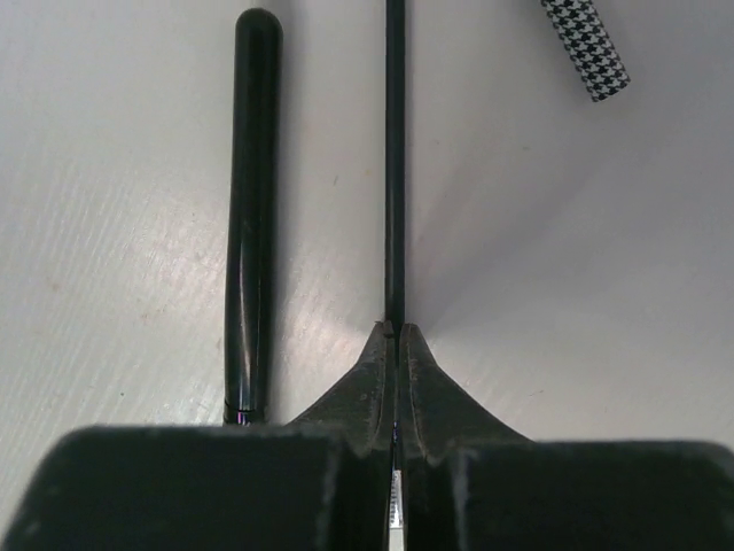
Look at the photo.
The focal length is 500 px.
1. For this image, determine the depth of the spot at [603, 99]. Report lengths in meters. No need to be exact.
0.12 m
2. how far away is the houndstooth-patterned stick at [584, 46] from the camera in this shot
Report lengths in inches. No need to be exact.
5 in
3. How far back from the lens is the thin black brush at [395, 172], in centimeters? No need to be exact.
13 cm
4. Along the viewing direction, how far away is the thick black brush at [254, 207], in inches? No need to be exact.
5 in
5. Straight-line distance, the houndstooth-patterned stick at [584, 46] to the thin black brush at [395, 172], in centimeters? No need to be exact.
6 cm
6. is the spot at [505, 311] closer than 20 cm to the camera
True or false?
True
